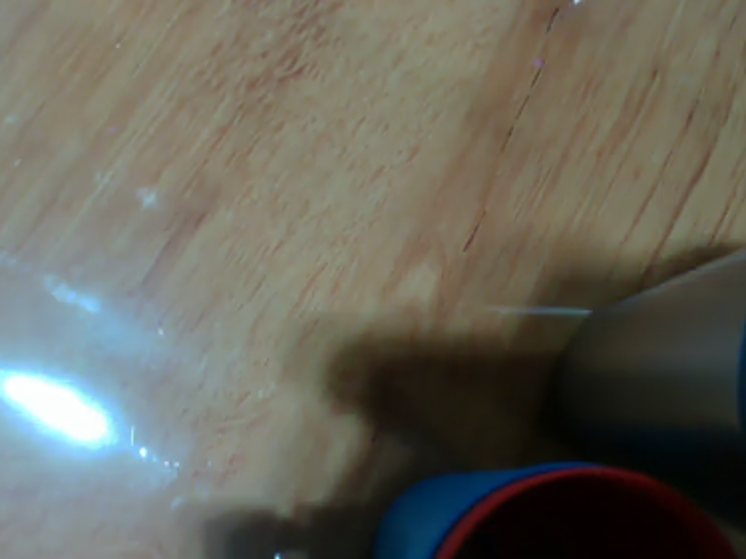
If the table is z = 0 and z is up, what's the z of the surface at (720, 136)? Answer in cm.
approximately 0.0 centimetres

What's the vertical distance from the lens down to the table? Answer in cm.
approximately 29.8 centimetres

